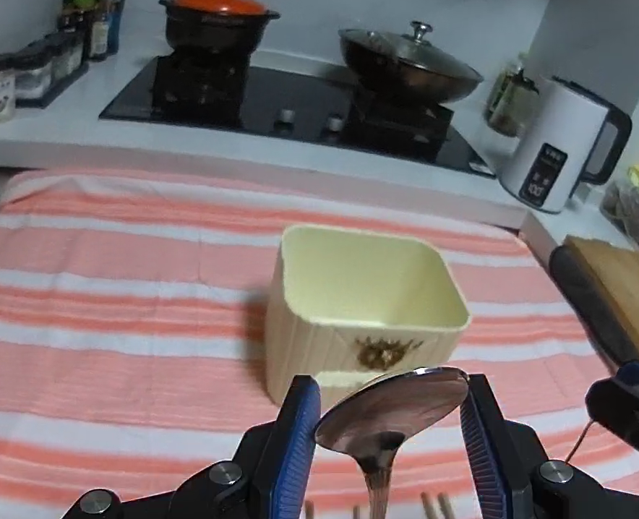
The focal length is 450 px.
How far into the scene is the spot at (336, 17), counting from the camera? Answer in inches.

Close to 41.1 in.

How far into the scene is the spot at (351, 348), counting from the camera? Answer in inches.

Close to 13.7 in.

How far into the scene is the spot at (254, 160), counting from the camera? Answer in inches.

Close to 25.6 in.

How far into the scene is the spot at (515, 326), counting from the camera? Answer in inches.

Close to 22.0 in.

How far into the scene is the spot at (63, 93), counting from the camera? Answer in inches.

Close to 28.4 in.

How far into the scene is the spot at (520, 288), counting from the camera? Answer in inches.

Close to 24.9 in.

